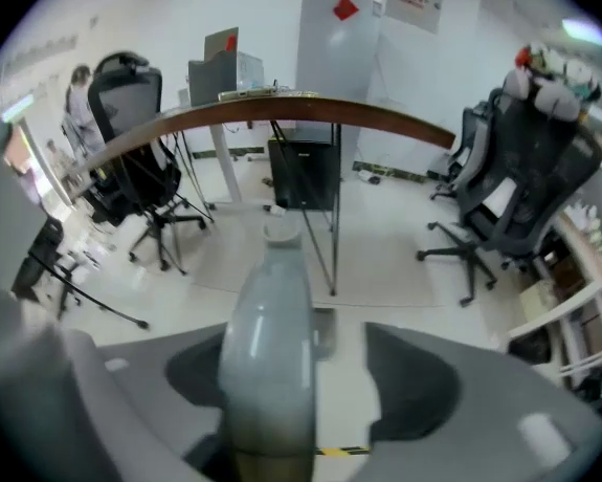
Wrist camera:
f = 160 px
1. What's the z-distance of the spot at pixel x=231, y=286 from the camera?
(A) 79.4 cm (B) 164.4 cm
(A)
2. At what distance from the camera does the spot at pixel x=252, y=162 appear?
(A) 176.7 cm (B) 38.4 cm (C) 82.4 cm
(A)
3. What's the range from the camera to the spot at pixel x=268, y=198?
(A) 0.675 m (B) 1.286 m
(B)
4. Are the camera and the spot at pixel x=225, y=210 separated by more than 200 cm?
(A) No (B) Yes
(A)
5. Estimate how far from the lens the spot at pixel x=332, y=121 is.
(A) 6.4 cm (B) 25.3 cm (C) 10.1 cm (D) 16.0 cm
(D)
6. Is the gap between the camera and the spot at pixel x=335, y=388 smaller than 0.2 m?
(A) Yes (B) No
(B)
